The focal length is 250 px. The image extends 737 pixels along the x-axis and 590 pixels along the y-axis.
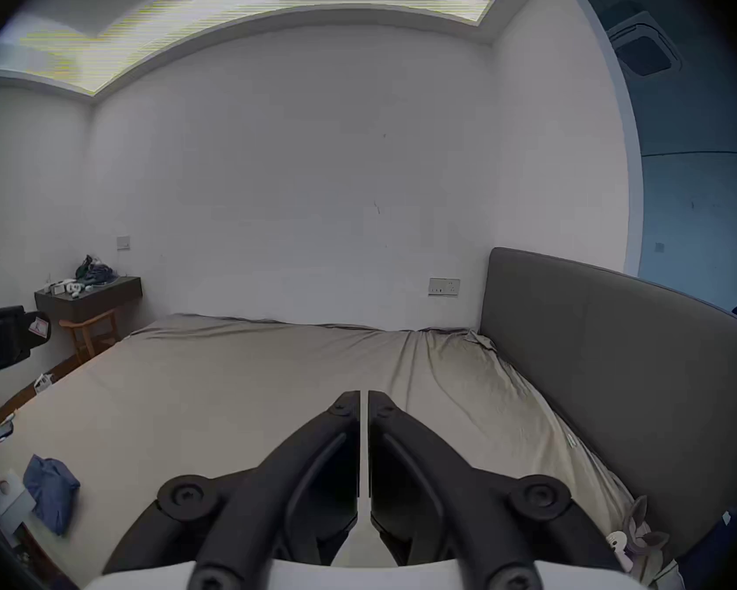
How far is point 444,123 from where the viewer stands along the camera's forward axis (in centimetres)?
110.2

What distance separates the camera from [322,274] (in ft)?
4.288

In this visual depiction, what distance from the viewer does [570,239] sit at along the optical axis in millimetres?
725

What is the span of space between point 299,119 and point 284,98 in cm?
17.6

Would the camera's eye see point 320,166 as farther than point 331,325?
No

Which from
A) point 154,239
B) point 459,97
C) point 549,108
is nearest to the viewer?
point 549,108

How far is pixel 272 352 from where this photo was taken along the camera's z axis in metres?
1.040

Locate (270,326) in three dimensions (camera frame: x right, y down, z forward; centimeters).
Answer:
(-53.9, 17.6, 130.4)

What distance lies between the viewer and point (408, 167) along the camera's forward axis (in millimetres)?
1169

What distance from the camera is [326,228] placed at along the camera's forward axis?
124.3cm

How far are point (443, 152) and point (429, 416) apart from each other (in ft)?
4.045

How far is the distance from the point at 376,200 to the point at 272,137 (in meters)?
0.673

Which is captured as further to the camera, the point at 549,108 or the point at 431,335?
the point at 431,335

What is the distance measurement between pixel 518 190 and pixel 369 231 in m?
0.805

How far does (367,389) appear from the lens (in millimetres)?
840

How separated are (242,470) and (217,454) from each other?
0.296 feet

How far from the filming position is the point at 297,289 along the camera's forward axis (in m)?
1.325

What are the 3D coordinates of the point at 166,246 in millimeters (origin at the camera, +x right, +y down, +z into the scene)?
(-1276, -305, 1222)

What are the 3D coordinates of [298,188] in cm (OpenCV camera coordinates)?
(-35.9, -54.9, 118.4)

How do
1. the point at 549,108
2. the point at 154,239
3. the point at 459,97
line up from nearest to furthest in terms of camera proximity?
the point at 549,108 → the point at 459,97 → the point at 154,239

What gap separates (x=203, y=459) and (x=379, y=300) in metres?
1.094

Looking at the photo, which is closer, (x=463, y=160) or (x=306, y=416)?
(x=306, y=416)

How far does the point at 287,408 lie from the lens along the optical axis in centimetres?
70.7
